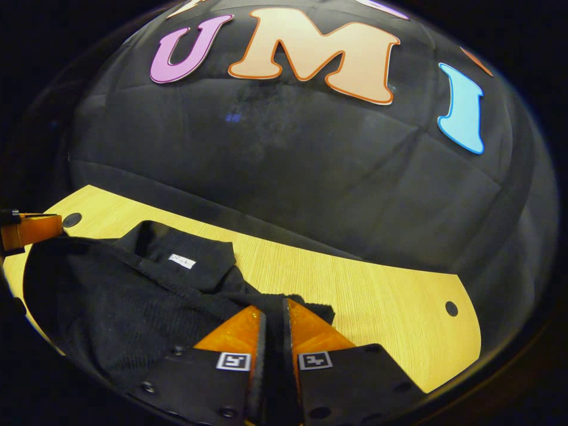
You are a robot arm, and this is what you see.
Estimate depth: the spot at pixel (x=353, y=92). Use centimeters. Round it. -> Roughly 31 cm
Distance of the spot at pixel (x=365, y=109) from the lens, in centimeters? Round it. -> Roughly 32 cm
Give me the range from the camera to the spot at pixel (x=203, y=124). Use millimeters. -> Roughly 389 mm
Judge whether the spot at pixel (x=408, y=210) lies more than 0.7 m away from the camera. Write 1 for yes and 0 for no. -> 0
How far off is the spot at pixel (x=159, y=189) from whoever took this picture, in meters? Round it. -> Roughly 0.47 m
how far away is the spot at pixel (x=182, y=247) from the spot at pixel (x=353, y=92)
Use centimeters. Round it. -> Roughly 45 cm
